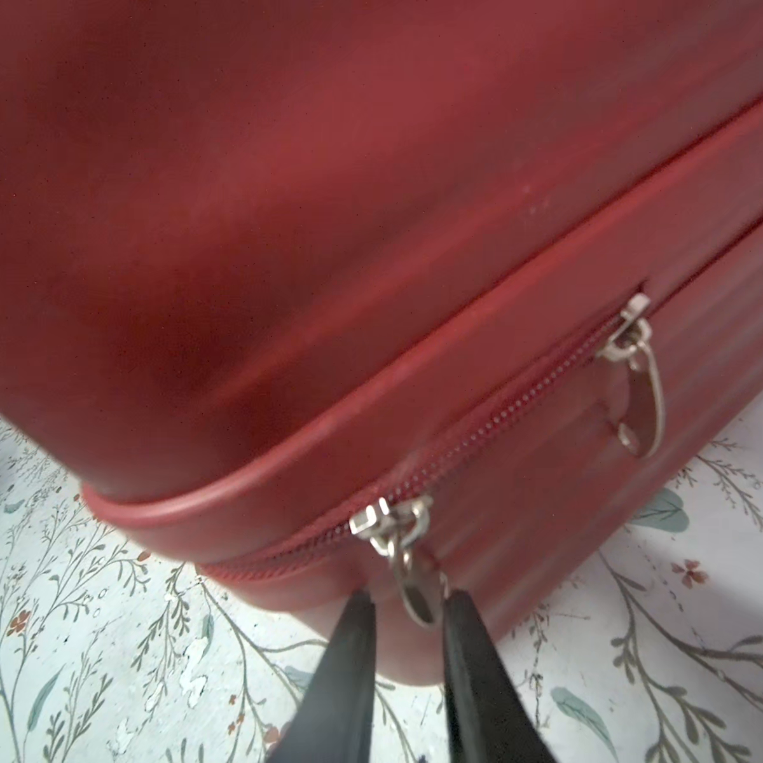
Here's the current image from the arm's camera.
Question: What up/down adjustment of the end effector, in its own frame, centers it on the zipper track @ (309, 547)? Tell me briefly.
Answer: You need 2.9 cm up.

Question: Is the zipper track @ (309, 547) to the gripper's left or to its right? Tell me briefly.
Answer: My answer: left.

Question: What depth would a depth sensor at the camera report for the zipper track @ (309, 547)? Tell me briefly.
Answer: Depth: 7.5 cm.

